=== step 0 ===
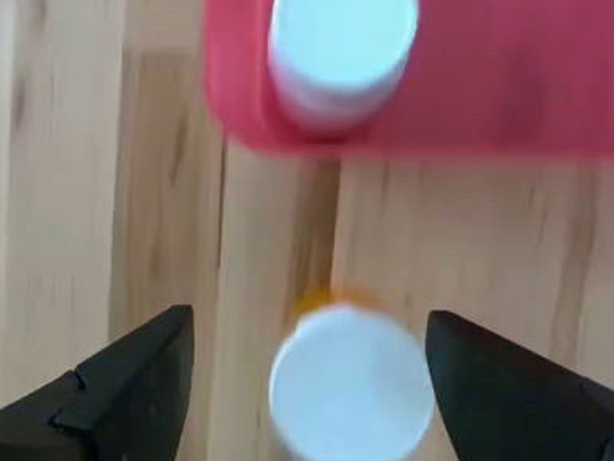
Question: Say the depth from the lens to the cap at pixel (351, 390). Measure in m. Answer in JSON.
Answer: {"estimate_m": 0.144}

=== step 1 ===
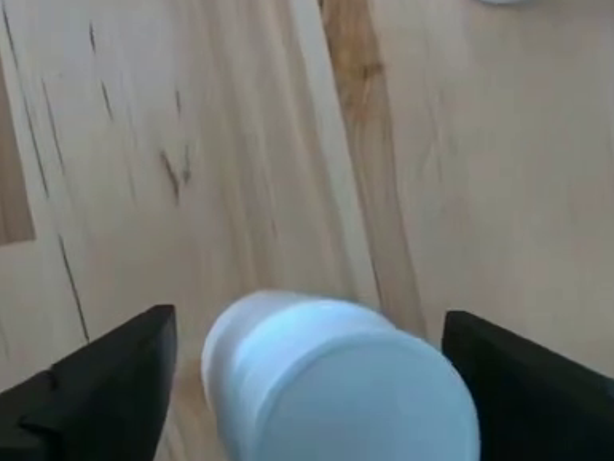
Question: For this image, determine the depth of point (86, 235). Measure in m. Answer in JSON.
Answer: {"estimate_m": 0.137}

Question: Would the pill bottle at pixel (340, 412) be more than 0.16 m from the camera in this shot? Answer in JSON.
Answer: {"estimate": false}

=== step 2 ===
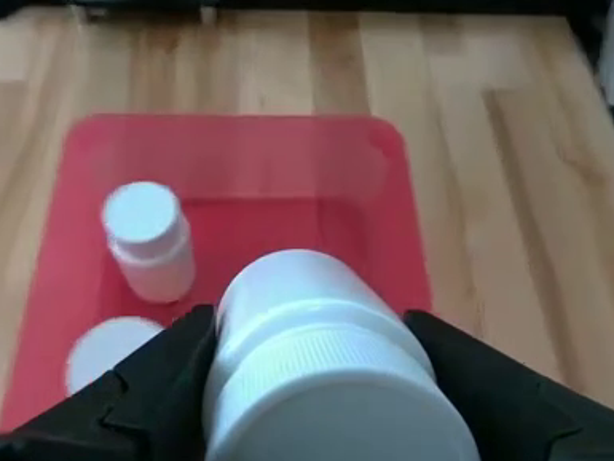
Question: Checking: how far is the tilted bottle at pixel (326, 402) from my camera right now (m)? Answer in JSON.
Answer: {"estimate_m": 0.062}

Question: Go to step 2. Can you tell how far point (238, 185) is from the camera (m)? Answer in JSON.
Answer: {"estimate_m": 0.335}

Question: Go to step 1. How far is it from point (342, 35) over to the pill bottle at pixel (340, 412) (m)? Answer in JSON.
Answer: {"estimate_m": 0.125}

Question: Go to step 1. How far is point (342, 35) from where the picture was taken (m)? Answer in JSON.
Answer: {"estimate_m": 0.159}

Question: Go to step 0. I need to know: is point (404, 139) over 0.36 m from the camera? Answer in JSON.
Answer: {"estimate": false}

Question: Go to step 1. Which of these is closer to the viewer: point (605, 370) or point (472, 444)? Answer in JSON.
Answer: {"estimate": "point (472, 444)"}

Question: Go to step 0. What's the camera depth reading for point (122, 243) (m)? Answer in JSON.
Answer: {"estimate_m": 0.205}

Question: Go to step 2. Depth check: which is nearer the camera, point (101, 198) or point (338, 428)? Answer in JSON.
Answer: {"estimate": "point (338, 428)"}

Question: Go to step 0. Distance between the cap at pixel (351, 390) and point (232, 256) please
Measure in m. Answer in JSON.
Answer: {"estimate_m": 0.082}

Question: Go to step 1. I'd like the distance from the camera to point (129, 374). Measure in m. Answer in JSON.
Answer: {"estimate_m": 0.076}

